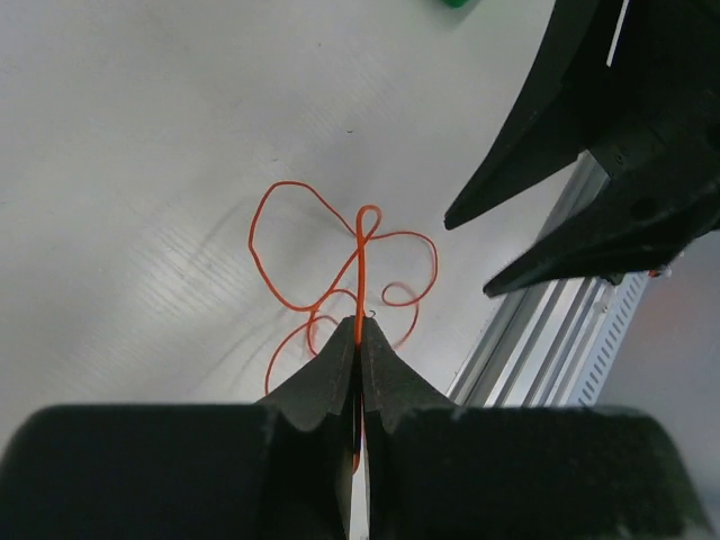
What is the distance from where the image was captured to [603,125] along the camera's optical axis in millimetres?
202

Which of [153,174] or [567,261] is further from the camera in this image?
[153,174]

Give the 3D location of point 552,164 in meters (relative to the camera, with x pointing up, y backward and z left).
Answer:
(0.056, -0.218, -0.094)

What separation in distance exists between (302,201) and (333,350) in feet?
0.721

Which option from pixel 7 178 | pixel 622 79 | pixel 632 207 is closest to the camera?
pixel 632 207

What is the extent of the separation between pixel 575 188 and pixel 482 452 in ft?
1.619

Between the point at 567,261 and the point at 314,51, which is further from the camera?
the point at 314,51

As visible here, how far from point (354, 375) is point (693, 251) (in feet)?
2.099

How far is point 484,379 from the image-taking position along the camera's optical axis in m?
0.387

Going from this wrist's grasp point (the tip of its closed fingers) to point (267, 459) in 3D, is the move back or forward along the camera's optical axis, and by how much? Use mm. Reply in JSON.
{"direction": "back", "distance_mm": 117}

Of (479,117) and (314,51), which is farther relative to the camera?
(479,117)

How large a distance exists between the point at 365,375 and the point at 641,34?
0.158 m

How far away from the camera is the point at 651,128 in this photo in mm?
172

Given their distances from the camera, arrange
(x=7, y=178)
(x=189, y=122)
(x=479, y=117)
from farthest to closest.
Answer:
(x=479, y=117) > (x=189, y=122) > (x=7, y=178)

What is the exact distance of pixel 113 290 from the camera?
25.5 cm

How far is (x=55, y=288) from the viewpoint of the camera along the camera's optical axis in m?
0.241

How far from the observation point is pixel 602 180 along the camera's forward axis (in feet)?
1.566

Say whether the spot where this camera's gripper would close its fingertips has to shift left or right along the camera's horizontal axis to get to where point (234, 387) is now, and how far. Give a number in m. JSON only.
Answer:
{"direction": "left", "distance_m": 0.081}

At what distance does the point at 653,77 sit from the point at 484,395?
28.7cm

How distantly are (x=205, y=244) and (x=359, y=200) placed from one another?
0.119m

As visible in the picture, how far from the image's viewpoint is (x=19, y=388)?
23.1 cm

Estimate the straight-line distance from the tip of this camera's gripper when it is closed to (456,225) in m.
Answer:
0.107

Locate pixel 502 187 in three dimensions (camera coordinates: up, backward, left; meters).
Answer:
(0.044, -0.217, -0.069)

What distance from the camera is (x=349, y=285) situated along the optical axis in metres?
0.329

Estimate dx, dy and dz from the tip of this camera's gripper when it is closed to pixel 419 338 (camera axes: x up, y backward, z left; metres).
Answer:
(-0.032, -0.207, -0.047)

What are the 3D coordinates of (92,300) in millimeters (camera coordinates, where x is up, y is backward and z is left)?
(-14, -250, 154)

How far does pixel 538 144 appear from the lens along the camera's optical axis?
0.197 m
